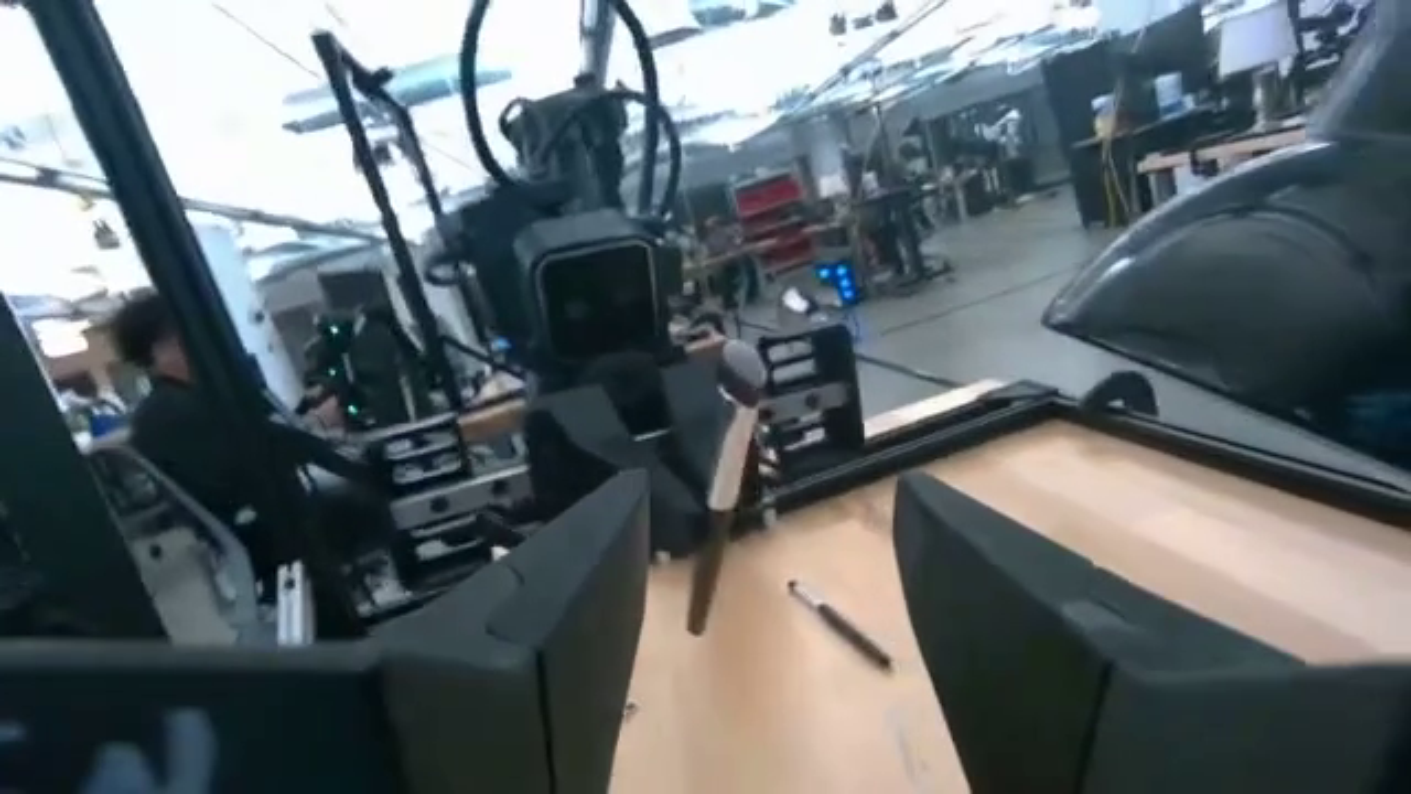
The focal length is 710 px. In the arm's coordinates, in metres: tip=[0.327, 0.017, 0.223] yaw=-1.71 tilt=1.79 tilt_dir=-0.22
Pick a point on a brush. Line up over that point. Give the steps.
Brush: at (838, 623)
Going straight down, the gripper lands: below the picture
Offset right in the picture ~ 0.022 m
Offset up in the picture ~ 0.356 m
Picture right, in the arm's axes = (cos(yaw), sin(yaw)) = (cos(-1.71), sin(-1.71)) = (-0.139, -0.990)
Picture up, in the arm's axes = (-sin(yaw), cos(yaw)) = (0.990, -0.139)
Move = offset right * picture right + offset up * picture up = 0.022 * (-0.139, -0.990) + 0.356 * (0.990, -0.139) = (0.349, -0.071) m
Goal = tip + move = (0.327, 0.017) + (0.349, -0.071) = (0.676, -0.054) m
Length of the move = sqrt(0.349**2 + (-0.071)**2) = 0.356 m
Lined up before moving (within 0.02 m)? 0.356 >= 0.02, so no
